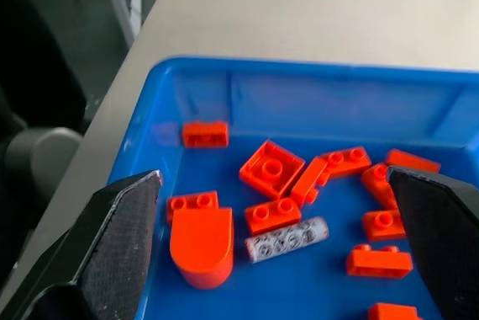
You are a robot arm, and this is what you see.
Roughly how long would you say the thin grey-silver metal battery is (cm)? Roughly is fine.
Answer:
5 centimetres.
Along the viewing direction, how far away is the thin grey-silver metal battery (cm)? Roughly is fine.
Answer:
18 centimetres.
